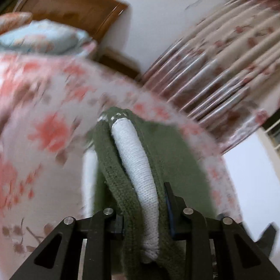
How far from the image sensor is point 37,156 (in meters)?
0.136

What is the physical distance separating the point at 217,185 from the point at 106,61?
56.30 inches

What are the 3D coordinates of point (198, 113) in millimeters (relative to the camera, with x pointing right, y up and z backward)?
(335, 160, -711)

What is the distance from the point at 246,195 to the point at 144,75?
61.48 inches

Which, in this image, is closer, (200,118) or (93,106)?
(93,106)

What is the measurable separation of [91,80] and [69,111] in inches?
5.33

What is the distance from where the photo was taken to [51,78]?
0.222 m

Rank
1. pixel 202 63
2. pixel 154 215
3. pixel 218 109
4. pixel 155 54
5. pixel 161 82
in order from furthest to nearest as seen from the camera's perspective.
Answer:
pixel 155 54 → pixel 161 82 → pixel 202 63 → pixel 218 109 → pixel 154 215

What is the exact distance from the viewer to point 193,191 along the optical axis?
6.79 inches

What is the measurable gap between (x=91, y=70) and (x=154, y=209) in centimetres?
38.5

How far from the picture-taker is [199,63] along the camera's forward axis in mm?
833

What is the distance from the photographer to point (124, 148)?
0.127 meters

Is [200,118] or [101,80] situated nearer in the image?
[101,80]

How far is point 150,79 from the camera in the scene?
134.6 cm

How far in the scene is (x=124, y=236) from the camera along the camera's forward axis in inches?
2.65

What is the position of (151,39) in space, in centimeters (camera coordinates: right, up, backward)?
(12.3, 125.8, -129.2)

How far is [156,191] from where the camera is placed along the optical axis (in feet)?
0.324
